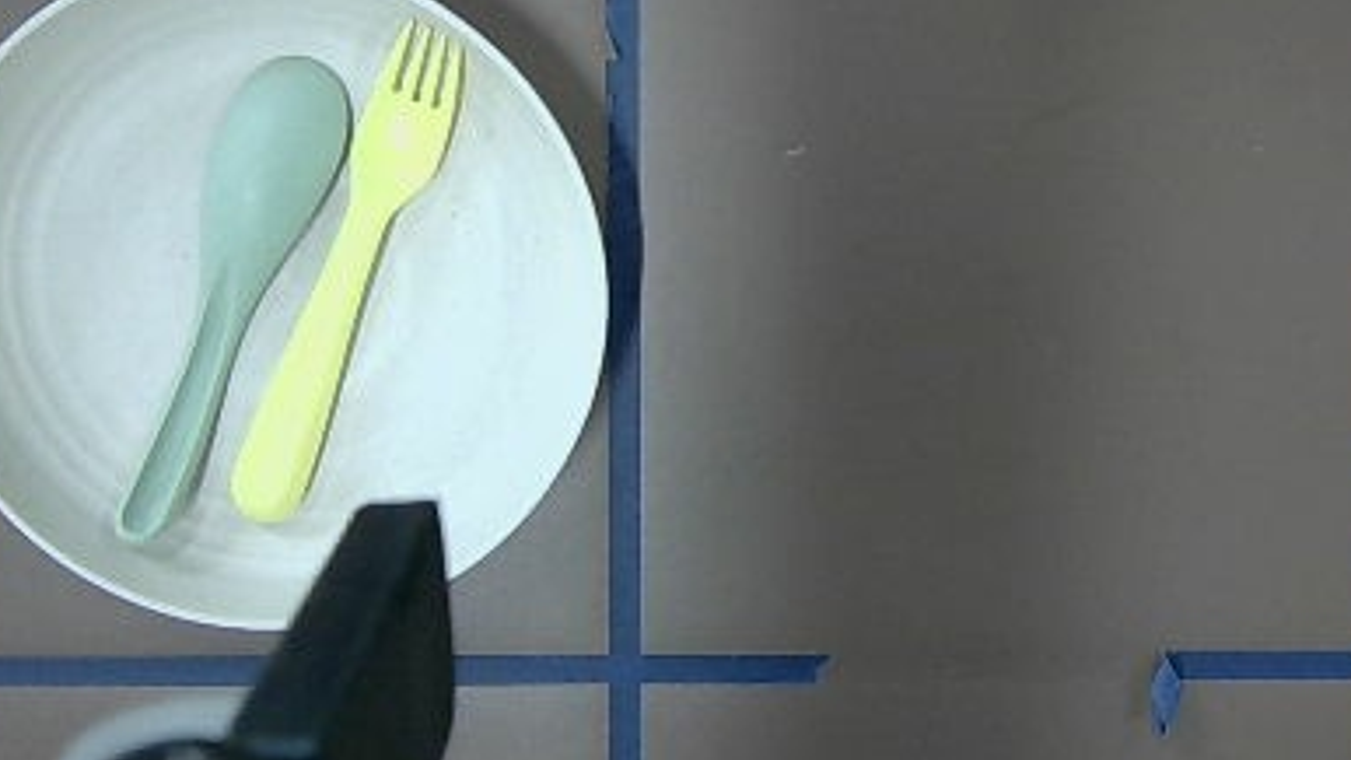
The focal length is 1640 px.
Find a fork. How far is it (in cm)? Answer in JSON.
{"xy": [348, 330], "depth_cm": 48.1}
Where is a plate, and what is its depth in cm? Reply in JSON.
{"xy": [36, 358], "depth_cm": 49.0}
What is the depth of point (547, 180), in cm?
48.0
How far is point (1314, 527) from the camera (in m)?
0.506
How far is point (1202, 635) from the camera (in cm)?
51.1
